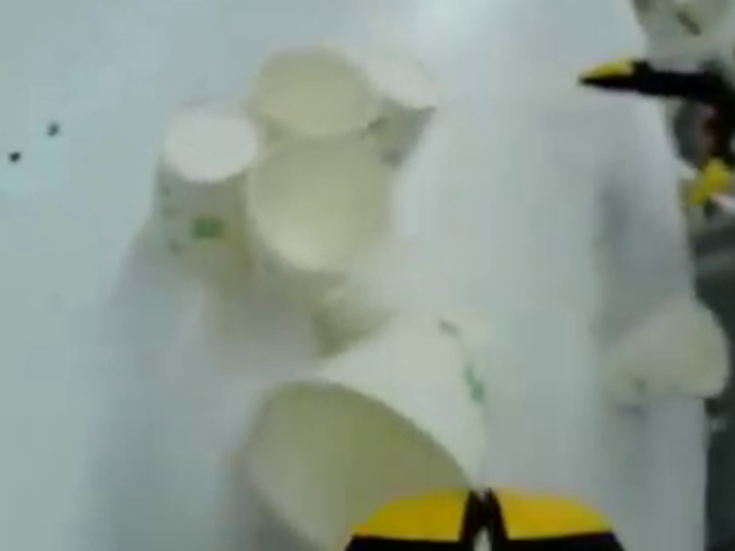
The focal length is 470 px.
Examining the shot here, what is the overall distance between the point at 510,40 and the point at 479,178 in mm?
237

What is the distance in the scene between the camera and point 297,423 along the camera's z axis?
4.94 inches

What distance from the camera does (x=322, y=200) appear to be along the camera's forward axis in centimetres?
22.0

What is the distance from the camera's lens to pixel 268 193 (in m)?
0.210

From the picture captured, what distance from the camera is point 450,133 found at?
0.383 m

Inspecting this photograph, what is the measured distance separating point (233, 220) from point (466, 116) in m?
0.255

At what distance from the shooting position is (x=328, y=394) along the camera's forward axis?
120mm

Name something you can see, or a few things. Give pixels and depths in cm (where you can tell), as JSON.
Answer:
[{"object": "tipped cup", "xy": [395, 286]}, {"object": "white paper cup", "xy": [366, 448], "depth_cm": 11.9}]

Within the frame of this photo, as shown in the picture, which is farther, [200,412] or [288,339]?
[288,339]

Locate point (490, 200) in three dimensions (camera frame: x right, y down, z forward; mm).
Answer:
(97, -61, 366)

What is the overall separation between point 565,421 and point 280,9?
0.425 metres

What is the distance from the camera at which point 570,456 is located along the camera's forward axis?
0.958 ft

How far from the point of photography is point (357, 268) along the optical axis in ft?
0.732

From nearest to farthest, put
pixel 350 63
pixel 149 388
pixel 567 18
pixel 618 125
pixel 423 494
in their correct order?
pixel 423 494 → pixel 149 388 → pixel 350 63 → pixel 618 125 → pixel 567 18

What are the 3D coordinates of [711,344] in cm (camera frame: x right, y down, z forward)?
(23.9, 4.9, 26.5)

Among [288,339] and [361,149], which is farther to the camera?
[288,339]

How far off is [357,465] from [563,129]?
0.434 metres

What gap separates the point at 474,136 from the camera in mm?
393
